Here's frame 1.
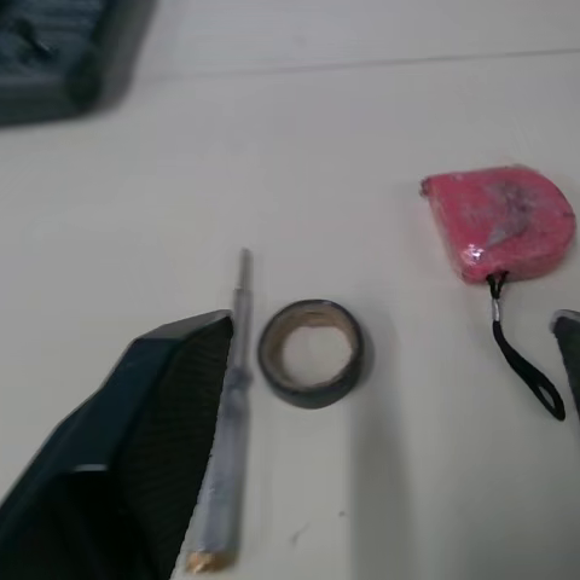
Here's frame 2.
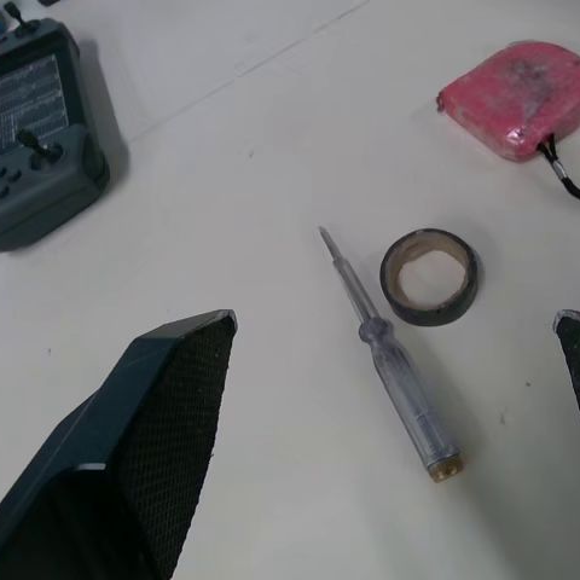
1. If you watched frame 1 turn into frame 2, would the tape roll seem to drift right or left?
right
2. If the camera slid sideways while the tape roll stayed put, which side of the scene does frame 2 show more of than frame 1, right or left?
left
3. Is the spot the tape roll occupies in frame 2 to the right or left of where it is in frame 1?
right
